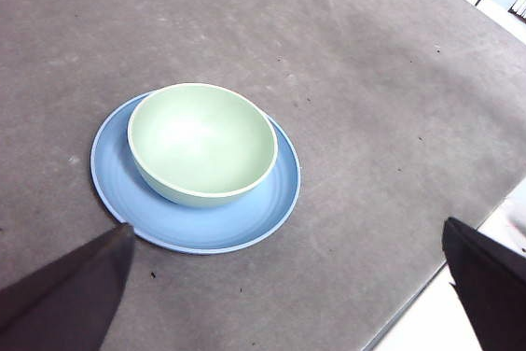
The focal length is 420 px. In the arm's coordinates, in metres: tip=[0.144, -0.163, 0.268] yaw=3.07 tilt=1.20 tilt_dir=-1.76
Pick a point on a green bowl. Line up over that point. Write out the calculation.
Green bowl: at (200, 142)
Spot straight below the gripper: below the image
Error right in the image ≈ -0.032 m
Error up in the image ≈ 0.251 m
Image right, in the arm's axes = (cos(yaw), sin(yaw)) = (cos(3.07), sin(3.07)) = (-0.997, 0.072)
Image up, in the arm's axes = (-sin(yaw), cos(yaw)) = (-0.072, -0.997)
Move = error right × image right + error up × image up = -0.032 × (-0.997, 0.072) + 0.251 × (-0.072, -0.997) = (0.014, -0.253) m
Goal = tip + move = (0.144, -0.163) + (0.014, -0.253) = (0.158, -0.416) m
Distance to move = √(0.014² + (-0.253)²) = 0.253 m
Lined up to begin with (within 0.02 m)? 0.253 ≥ 0.02, so no
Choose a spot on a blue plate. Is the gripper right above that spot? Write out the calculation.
Blue plate: at (256, 215)
Spot straight below the gripper: below the image
Error right in the image ≈ 0.035 m
Error up in the image ≈ 0.178 m
Image right, in the arm's axes = (cos(yaw), sin(yaw)) = (cos(3.07), sin(3.07)) = (-0.997, 0.072)
Image up, in the arm's axes = (-sin(yaw), cos(yaw)) = (-0.072, -0.997)
Move = error right × image right + error up × image up = 0.035 × (-0.997, 0.072) + 0.178 × (-0.072, -0.997) = (-0.048, -0.175) m
Goal = tip + move = (0.144, -0.163) + (-0.048, -0.175) = (0.096, -0.338) m
Distance to move = √((-0.048)² + (-0.175)²) = 0.181 m
Lined up (within 0.02 m)? 0.181 ≥ 0.02, so no
